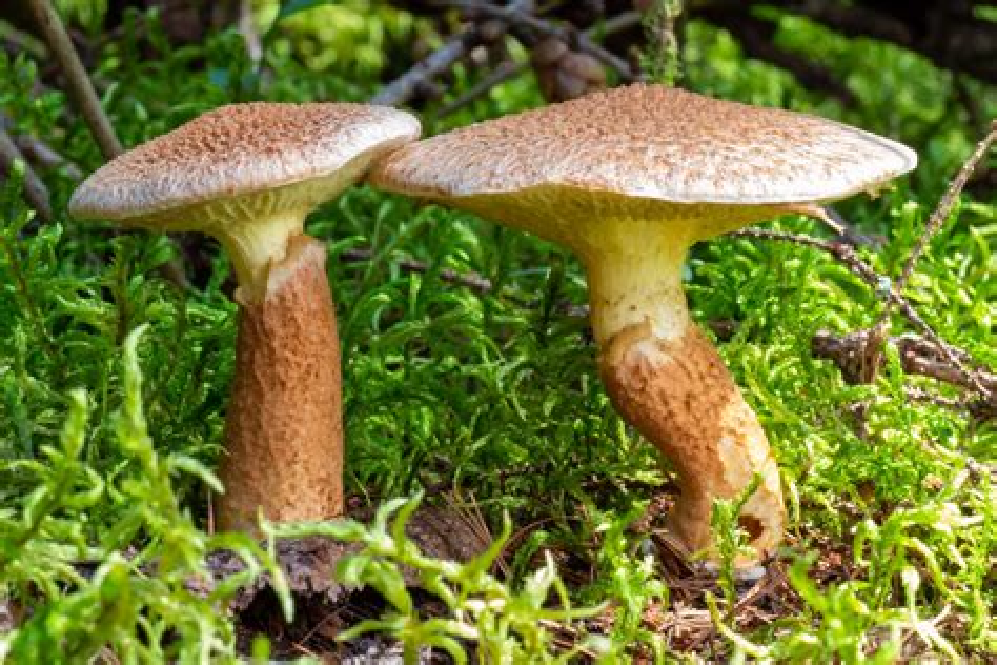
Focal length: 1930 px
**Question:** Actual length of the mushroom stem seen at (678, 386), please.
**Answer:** 0.063 metres.

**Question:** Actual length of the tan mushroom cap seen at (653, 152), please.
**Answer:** 0.085 metres.

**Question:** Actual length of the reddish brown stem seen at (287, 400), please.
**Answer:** 0.050 metres.

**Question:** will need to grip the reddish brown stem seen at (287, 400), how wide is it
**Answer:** 0.019 metres.

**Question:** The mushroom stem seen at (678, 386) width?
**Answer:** 0.019 metres.

